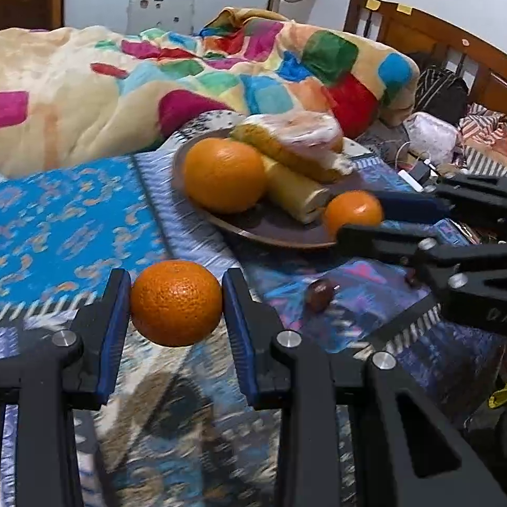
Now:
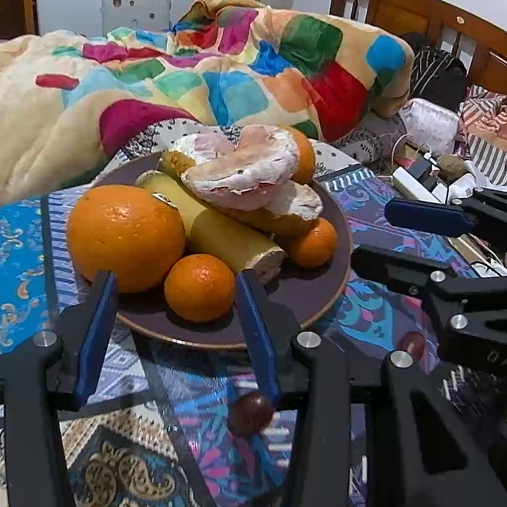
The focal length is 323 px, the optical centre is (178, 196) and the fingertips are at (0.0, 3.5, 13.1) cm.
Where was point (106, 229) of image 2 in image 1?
[218, 165]
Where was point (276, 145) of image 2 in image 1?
[326, 122]
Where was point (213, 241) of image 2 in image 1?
[283, 182]
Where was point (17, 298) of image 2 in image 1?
[127, 224]
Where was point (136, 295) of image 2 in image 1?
[238, 214]
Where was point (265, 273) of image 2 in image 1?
[315, 210]
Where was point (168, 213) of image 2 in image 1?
[260, 158]
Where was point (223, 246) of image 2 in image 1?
[290, 185]
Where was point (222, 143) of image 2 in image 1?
[283, 120]
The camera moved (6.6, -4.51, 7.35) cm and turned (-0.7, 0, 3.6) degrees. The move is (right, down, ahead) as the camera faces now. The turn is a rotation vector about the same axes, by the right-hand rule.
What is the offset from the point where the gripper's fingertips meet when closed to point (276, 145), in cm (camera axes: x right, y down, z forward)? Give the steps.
In image 1: (326, 122)
Lens distortion: too large to triangulate
Estimated depth ≈ 17.5 cm
Right of the camera ≈ 5.6 cm
Down from the camera ≈ -2.9 cm
Offset = (right, down, depth) − fingertips = (5.6, -2.9, 17.5) − (0.0, 3.5, 13.1) = (5.6, -6.4, 4.4) cm
If I closed now, would that point be between the fingertips? no
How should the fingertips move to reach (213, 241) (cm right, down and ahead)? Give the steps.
In image 1: (283, 182)
Lens distortion: small
With the camera's turn undone = (283, 182) rotated by (0.7, 0, -3.6) degrees = (282, 171)
Parallax in y = 171 − 241 = -70 px
Pixels from centre = 171 − 196 = -25 px
Depth = (focal length × move down − pixels from centre × move ahead) / parallax = (323 × (-4.51) − (-25) × 7.35) / (-70) = (-1456.73 − (-183.75)) / (-70) = -1272.98 / (-70) = 18.2 cm
Right of the camera = (x − centre x) × depth / focal length = (213 − 178) × 18.2 / 323 = 2.0 cm
Down from the camera = (y − centre y) × depth / focal length = (241 − 196) × 18.2 / 323 = 2.5 cm
Offset = (right, down, depth) − fingertips = (2.0, 2.5, 18.2) − (0.0, 3.5, 13.1) = (2.0, -1.0, 5.1) cm
If I closed now, would that point be between the fingertips? no
